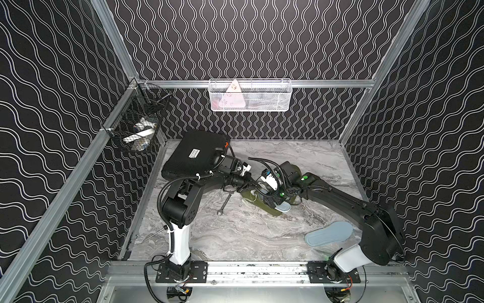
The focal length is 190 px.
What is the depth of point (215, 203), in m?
0.955
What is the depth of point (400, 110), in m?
0.802
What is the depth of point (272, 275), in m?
0.765
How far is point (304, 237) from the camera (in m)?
0.841
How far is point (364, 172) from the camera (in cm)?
103.8
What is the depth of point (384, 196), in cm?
88.7
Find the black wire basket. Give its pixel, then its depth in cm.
(135, 121), 96.2 cm
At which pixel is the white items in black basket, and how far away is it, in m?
(144, 128), 0.868 m
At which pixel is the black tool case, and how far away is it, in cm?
(193, 157), 104.9 cm
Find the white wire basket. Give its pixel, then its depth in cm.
(256, 95), 130.2 cm
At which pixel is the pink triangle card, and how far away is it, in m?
(233, 97), 0.881 m
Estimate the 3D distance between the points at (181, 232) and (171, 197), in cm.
11.0
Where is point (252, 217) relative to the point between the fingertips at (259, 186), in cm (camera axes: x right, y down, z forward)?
-3.6, 14.7, -0.8
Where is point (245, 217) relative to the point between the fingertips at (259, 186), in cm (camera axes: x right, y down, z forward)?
-6.8, 14.5, -0.5
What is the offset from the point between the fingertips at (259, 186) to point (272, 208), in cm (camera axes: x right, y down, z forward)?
4.0, 6.8, -14.8
